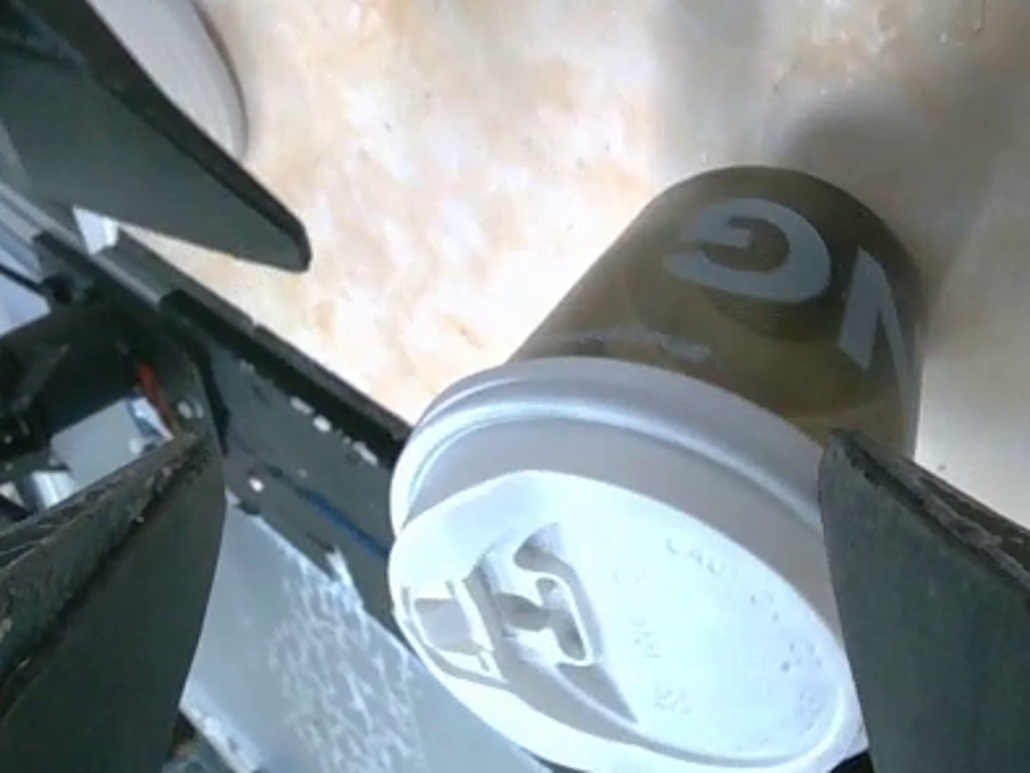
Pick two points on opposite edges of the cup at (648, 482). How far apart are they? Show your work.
Actual size ~ 11.5 cm
Opposite edges: (600, 772), (701, 175)
Size in pixels = sqrt((701 - 600)**2 + (772 - 175)**2) = 605 px
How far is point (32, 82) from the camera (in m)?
0.221
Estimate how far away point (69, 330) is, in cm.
60.8
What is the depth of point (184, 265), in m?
0.545
